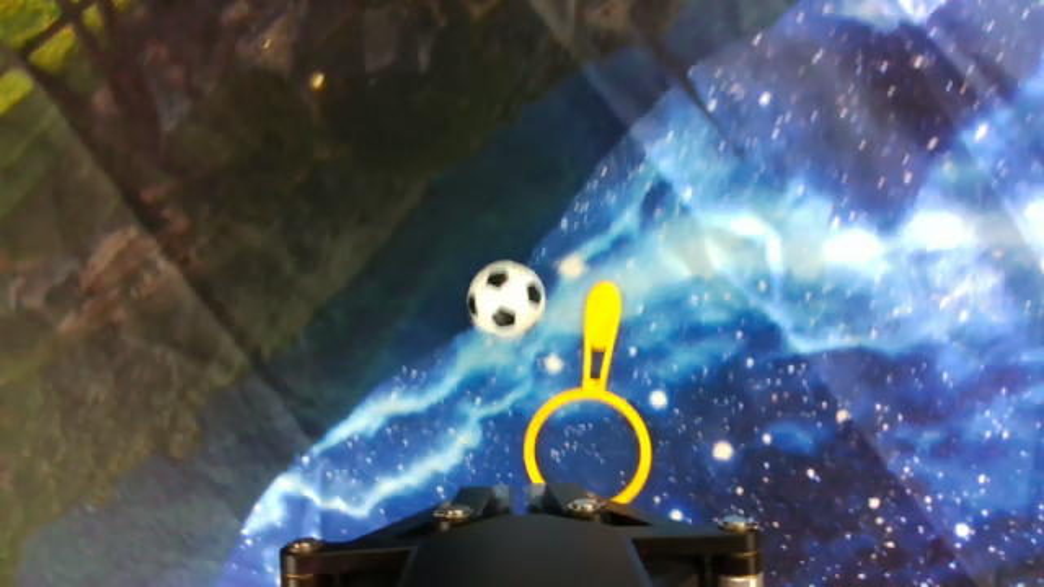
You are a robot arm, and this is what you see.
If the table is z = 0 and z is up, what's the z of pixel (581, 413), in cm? Its height is 0.0cm.
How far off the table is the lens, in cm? It's 35.4cm up.
